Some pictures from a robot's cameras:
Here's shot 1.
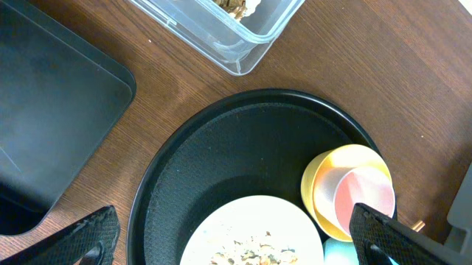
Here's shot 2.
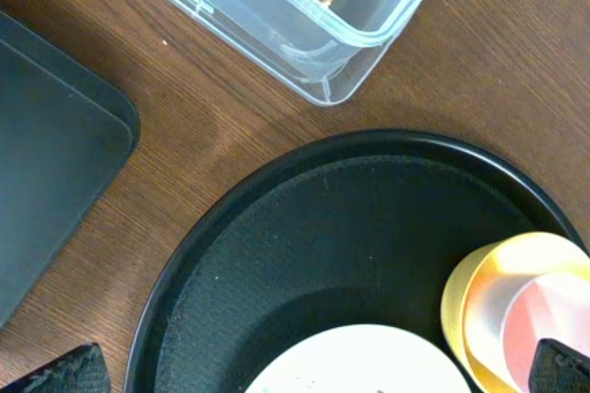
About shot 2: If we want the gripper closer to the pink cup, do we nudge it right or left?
Right.
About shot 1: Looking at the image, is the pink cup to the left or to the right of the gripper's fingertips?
Right.
